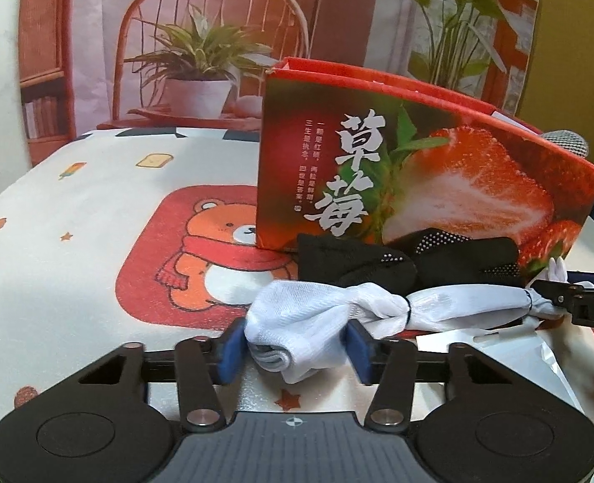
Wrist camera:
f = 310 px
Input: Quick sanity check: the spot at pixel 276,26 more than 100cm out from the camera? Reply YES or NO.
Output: NO
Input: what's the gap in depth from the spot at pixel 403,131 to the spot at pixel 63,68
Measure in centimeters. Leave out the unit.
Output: 32.4
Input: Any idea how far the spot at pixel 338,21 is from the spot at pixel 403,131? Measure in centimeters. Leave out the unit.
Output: 48.8
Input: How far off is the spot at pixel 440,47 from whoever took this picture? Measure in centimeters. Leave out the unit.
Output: 51.6
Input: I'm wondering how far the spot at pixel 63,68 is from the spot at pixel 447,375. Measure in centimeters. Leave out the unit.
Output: 85.9
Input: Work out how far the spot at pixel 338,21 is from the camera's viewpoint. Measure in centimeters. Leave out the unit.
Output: 50.2
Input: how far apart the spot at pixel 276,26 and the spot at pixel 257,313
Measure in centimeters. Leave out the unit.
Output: 58.6
